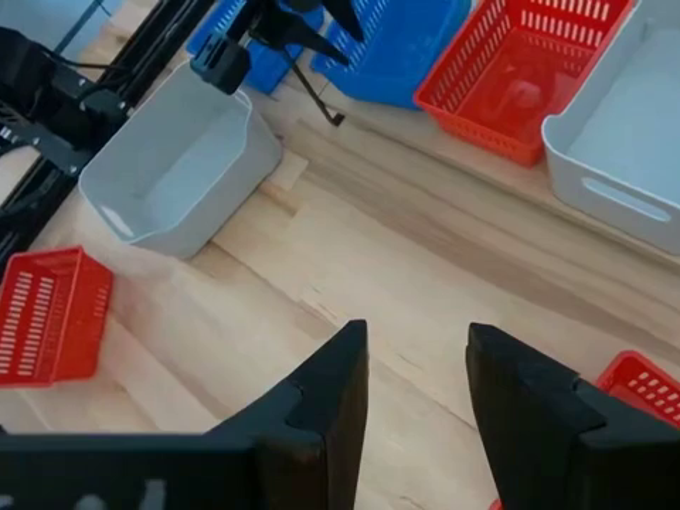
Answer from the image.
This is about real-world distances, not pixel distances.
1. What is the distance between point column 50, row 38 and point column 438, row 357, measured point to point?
273.7cm
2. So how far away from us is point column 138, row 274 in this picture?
56.9cm
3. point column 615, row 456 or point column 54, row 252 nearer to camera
point column 615, row 456
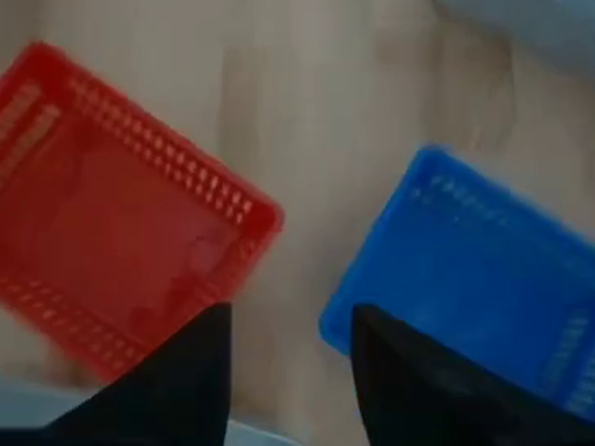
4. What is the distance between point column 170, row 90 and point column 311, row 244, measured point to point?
12.3cm
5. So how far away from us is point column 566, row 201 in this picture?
34.6cm
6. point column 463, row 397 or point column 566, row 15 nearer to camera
point column 463, row 397
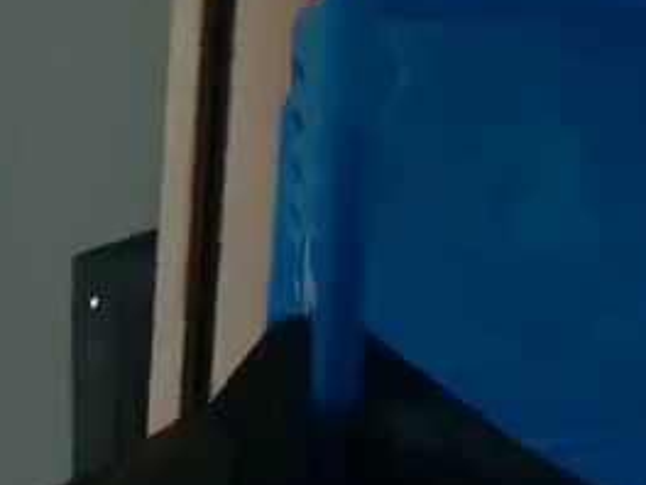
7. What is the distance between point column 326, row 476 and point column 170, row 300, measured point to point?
26.3cm
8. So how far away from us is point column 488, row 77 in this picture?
16.7cm
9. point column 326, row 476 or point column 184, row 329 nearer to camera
point column 326, row 476
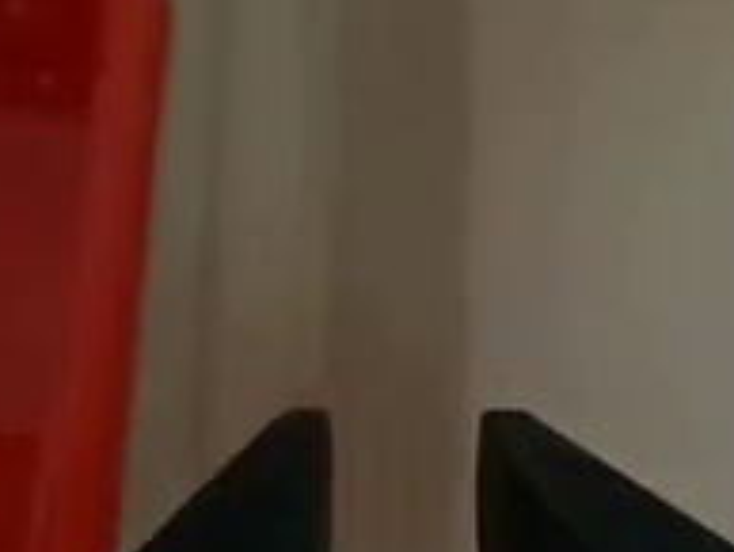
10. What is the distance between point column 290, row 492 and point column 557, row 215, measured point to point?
15.4cm
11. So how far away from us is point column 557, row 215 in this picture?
23.3cm
